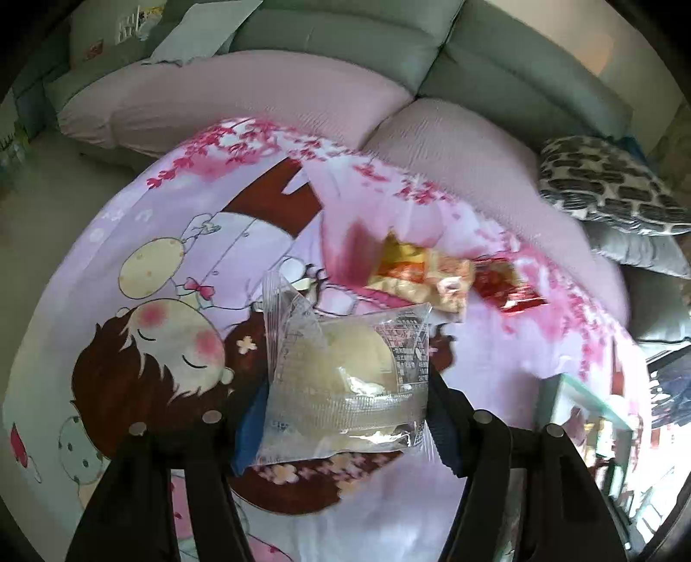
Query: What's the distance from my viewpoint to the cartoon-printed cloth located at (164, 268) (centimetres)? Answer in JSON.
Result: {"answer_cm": 18.7}
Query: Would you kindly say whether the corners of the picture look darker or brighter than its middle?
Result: Darker, especially at the top left
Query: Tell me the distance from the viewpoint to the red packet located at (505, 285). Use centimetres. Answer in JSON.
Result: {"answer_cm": 22.3}
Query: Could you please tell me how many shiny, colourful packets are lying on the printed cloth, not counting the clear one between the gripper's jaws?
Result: Two
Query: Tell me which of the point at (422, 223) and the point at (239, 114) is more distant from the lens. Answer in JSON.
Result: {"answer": "point at (239, 114)"}
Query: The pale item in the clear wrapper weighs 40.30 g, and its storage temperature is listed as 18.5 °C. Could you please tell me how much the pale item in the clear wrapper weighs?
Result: The pale item in the clear wrapper weighs 40.30 g.
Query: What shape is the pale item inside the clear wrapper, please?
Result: Rounded
